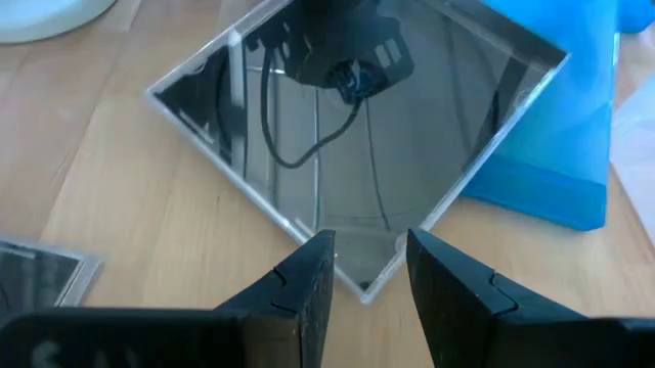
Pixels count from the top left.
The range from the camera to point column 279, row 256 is 13.3 cm.
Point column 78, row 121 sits 15.6 cm from the camera.
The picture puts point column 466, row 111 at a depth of 14.8 cm.
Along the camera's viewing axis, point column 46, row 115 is 15.7 cm out.
